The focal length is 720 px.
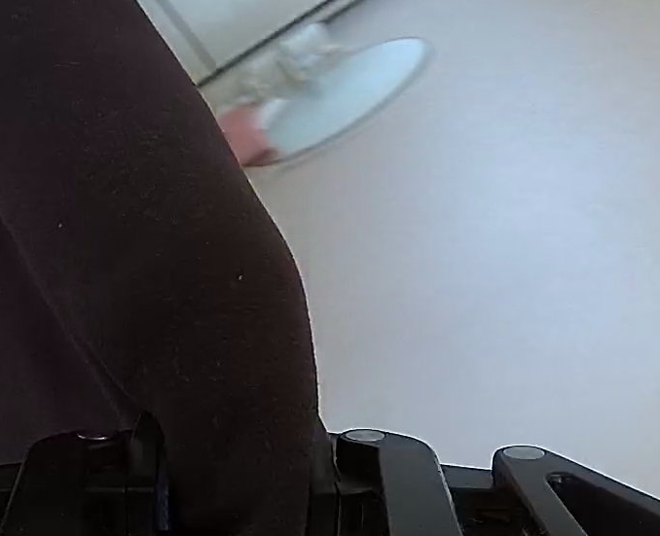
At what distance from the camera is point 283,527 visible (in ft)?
0.333

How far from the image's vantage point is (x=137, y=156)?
10.2 centimetres

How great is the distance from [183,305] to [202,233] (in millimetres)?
11

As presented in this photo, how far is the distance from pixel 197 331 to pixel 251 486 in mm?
24

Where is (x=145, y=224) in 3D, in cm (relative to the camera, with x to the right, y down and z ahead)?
(-2.6, -0.6, 10.2)

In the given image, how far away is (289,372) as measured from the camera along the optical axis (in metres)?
0.104

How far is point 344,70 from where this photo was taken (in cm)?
176.5

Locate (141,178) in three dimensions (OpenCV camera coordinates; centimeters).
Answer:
(-2.7, -1.3, 10.2)

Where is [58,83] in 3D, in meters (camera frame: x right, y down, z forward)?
(-0.041, -0.028, 0.102)

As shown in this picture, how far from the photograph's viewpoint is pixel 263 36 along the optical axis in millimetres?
2096

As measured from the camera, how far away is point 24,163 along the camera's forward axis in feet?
0.336

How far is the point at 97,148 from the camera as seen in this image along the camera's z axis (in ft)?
0.335

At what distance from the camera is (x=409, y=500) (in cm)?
8.3

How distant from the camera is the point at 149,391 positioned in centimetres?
10.2
